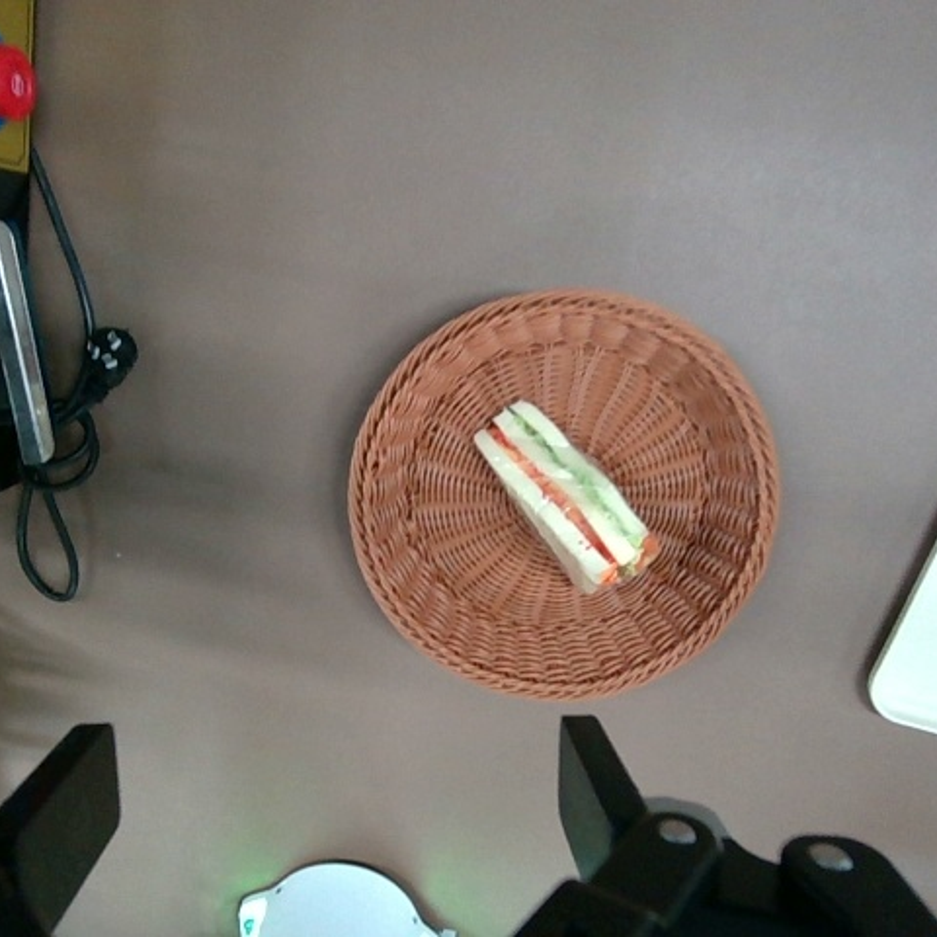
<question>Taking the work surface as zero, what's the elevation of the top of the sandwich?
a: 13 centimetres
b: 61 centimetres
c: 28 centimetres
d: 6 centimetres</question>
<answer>a: 13 centimetres</answer>
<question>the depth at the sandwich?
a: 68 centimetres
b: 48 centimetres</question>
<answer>b: 48 centimetres</answer>
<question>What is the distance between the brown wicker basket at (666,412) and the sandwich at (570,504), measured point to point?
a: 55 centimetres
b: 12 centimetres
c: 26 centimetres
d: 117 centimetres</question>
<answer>b: 12 centimetres</answer>
